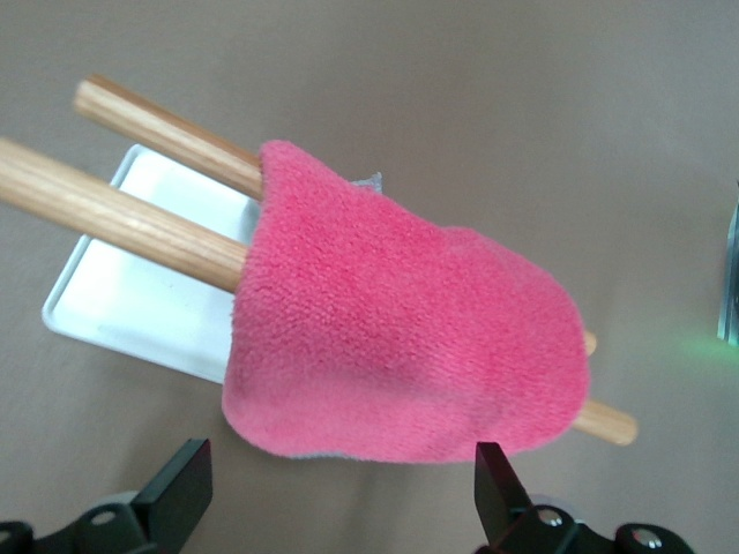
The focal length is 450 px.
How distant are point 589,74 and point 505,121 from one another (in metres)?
0.131

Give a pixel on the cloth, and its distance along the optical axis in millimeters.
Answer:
[393,335], 138 millimeters

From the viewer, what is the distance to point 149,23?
0.829 feet

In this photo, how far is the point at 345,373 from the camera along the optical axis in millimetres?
141

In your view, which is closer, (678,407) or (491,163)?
(491,163)

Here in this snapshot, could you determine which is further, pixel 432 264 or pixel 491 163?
pixel 491 163

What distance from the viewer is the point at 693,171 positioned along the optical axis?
47.2 cm

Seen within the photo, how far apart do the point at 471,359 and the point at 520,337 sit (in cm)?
2.7

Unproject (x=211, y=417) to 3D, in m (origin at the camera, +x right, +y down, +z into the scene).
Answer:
(-0.085, 0.072, 0.236)

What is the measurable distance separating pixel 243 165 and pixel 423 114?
204mm

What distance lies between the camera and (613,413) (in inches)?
7.25

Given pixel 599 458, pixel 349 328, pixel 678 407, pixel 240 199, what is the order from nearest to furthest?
pixel 349 328 < pixel 240 199 < pixel 599 458 < pixel 678 407

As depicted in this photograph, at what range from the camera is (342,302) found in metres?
0.131

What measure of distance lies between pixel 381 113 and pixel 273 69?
0.077 meters

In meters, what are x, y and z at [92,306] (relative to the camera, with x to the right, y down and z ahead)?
(-0.137, 0.012, 0.216)

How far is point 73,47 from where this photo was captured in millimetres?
234

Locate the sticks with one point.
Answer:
(127, 214)

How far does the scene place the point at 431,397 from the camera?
152 millimetres

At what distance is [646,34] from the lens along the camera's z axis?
47.1 cm
